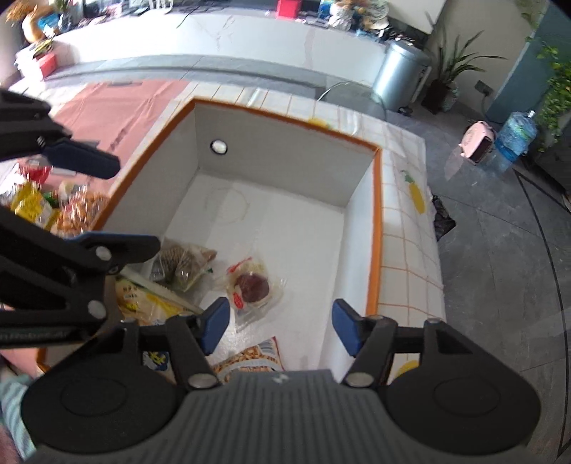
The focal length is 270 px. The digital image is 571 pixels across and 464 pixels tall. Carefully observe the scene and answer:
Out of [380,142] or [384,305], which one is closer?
[384,305]

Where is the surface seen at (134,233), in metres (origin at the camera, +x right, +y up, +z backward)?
(-0.140, 0.007, -0.226)

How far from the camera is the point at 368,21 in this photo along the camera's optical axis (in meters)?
1.174

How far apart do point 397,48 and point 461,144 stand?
71.3 cm

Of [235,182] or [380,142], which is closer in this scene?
[235,182]

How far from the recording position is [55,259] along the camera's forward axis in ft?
0.232

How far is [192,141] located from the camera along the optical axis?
29.5cm

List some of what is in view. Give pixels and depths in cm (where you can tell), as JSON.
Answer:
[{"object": "red label", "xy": [238, 300], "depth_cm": 24.6}, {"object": "tiled tablecloth", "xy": [410, 257], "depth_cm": 33.5}, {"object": "faint ring stain", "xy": [227, 203]}]

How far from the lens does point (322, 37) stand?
1.219 metres

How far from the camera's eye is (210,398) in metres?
0.048

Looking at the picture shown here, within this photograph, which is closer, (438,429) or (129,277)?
(438,429)

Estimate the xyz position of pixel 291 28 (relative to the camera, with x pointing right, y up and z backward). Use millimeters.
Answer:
(52, 1229, -1194)

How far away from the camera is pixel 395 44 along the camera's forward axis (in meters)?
1.066

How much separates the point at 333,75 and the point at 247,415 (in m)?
1.774

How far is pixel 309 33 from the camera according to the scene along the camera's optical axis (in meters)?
1.209

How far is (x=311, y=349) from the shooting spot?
0.258 meters

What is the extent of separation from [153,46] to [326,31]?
1108 millimetres

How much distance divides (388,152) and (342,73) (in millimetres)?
1314
